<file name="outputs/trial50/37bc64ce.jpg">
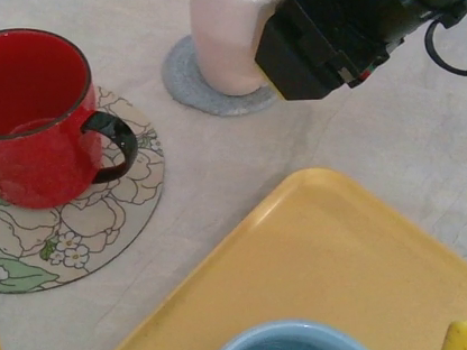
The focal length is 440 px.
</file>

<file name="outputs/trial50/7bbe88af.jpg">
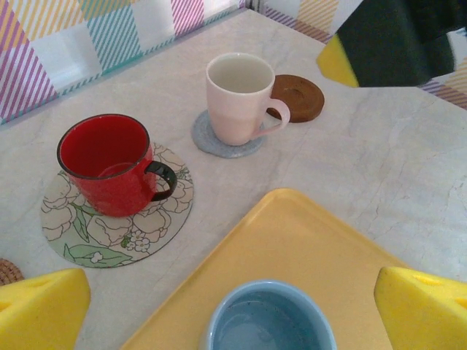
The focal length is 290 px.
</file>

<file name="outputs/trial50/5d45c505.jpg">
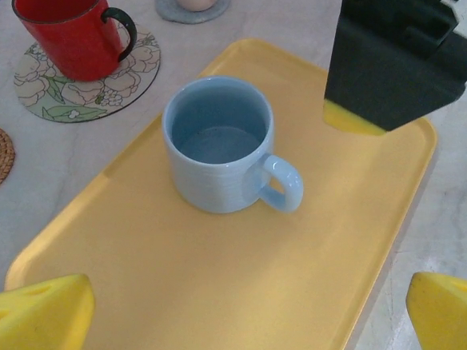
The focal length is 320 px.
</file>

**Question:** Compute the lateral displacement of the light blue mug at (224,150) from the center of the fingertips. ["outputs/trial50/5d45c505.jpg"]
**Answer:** 24 mm to the left

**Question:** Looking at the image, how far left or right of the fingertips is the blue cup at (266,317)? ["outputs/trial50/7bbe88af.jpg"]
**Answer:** 35 mm to the right

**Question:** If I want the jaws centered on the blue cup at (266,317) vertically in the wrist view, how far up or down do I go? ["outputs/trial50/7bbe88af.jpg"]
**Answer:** 169 mm down

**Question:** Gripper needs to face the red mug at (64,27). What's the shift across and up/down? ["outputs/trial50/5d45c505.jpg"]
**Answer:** 182 mm to the left, 66 mm up

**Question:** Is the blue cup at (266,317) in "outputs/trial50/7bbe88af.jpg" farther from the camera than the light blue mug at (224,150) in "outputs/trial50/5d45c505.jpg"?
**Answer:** no

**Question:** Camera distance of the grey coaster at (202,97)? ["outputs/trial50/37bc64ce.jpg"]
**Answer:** 369 mm

